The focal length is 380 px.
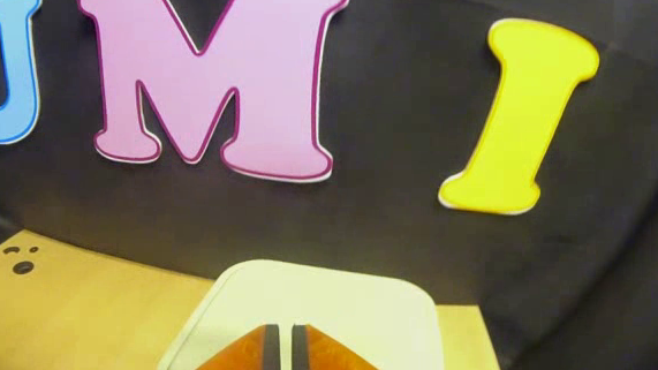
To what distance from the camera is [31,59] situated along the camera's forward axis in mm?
378

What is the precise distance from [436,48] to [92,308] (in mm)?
723

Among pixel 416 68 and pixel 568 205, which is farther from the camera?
pixel 568 205

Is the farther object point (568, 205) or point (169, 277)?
point (169, 277)

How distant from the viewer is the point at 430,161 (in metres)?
0.459

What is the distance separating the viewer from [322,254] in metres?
0.576

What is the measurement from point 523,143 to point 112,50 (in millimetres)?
546

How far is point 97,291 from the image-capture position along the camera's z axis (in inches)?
23.26

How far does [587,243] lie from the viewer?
0.530m

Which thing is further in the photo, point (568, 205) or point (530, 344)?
point (530, 344)

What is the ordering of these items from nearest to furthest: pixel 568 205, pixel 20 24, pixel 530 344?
1. pixel 20 24
2. pixel 568 205
3. pixel 530 344

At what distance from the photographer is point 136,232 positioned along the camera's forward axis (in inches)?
23.69

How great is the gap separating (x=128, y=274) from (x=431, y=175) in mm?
618

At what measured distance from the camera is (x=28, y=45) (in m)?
0.364

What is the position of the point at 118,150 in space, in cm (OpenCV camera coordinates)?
(-30.3, -5.6, 46.9)

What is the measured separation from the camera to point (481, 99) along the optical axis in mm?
406

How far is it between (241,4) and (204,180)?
27.5 cm

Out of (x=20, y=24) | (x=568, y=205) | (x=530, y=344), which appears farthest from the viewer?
(x=530, y=344)

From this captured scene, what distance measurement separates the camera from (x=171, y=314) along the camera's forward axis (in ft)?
1.916

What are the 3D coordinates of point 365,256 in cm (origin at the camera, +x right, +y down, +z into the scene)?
(6.0, 12.8, 57.5)

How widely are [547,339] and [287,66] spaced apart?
0.781m

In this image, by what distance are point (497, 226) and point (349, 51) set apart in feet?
1.176

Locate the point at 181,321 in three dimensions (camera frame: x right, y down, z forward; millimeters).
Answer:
(-251, 275, 572)
